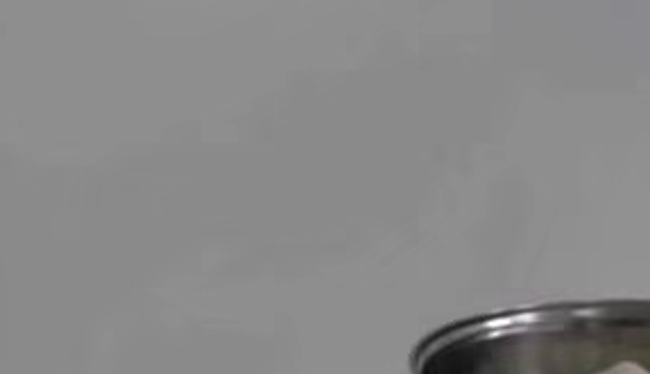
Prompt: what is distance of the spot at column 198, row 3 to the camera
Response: Around 658 mm.

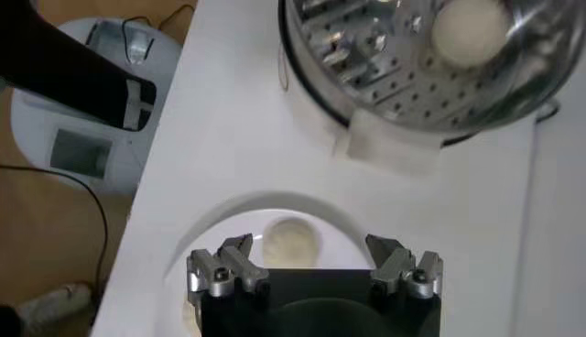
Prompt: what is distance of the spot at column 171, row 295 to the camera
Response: Around 398 mm.

